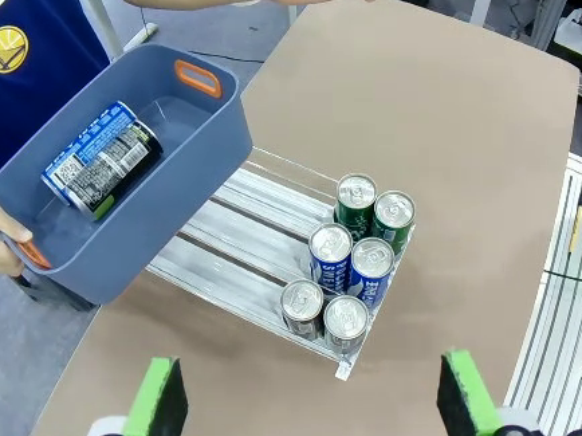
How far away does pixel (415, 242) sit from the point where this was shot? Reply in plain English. Around 71.6 centimetres.
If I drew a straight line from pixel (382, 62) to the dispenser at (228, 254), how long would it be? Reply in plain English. 47.3 centimetres or so.
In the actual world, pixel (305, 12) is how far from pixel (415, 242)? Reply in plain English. approx 55.7 centimetres
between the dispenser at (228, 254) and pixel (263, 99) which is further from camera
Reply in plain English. The farther one is pixel (263, 99).
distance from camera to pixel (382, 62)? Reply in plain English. That's 88.4 centimetres.
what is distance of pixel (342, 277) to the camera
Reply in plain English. Depth: 59.8 centimetres.
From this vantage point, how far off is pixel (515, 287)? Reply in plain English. Around 67.1 centimetres.
